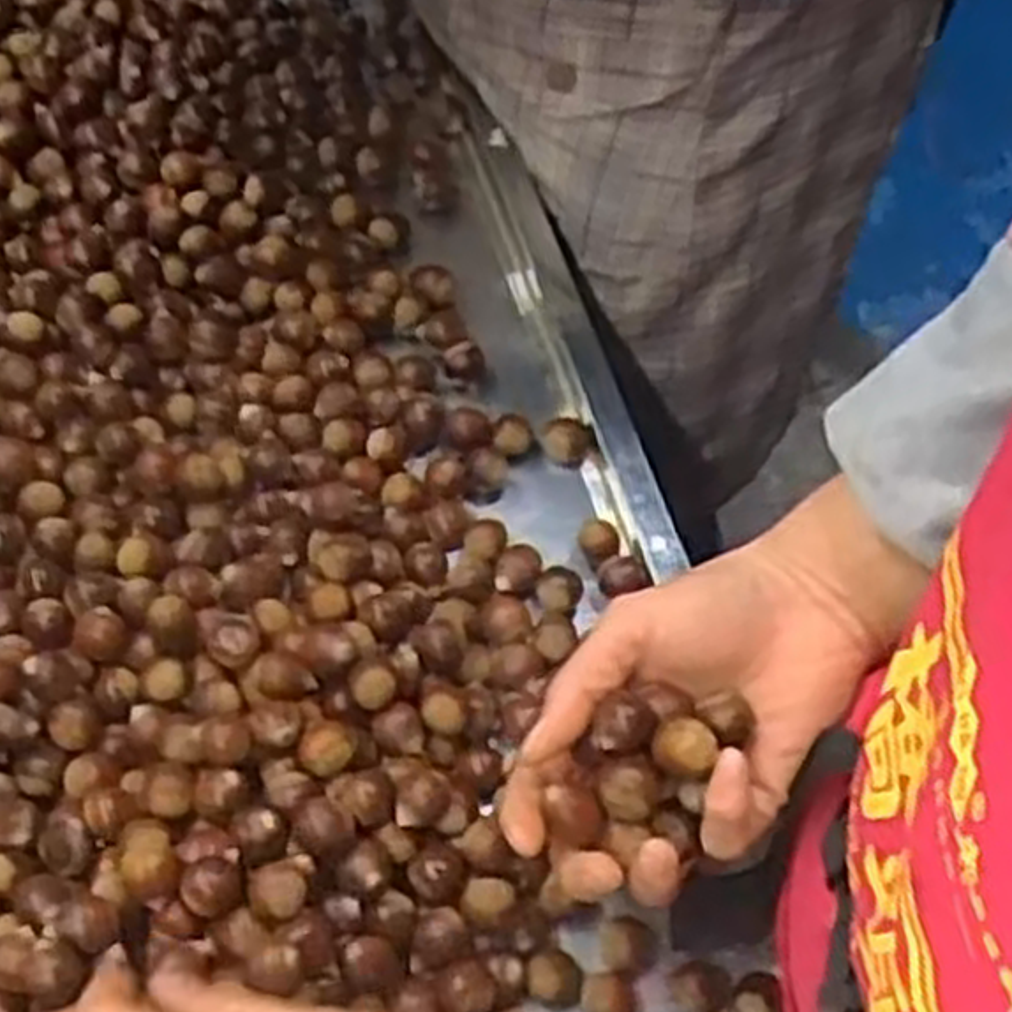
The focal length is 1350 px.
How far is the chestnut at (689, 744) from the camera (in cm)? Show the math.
Opposite edges: (650, 748), (720, 748)
Actual size: about 2.4 cm
Apparent size = 720 - 650 = 70 px
Distance from the camera = focal length * actual size / apparent size = 1350 * 2.4 / 70 = 46.3 cm
